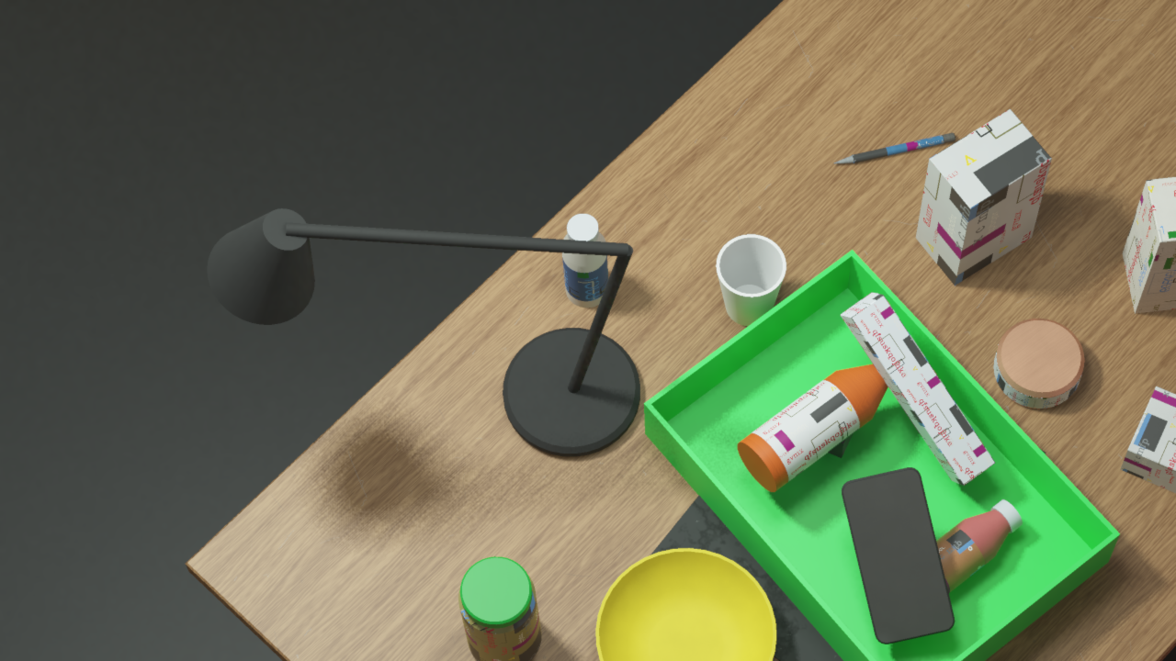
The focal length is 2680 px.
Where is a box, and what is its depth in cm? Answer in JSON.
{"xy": [918, 388], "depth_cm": 251.3}
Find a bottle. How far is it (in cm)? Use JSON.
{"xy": [584, 268], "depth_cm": 259.9}
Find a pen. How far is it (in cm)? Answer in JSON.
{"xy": [898, 149], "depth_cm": 273.4}
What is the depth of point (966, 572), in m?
2.510
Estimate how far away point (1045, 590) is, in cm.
245.9
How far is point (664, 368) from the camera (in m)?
2.648
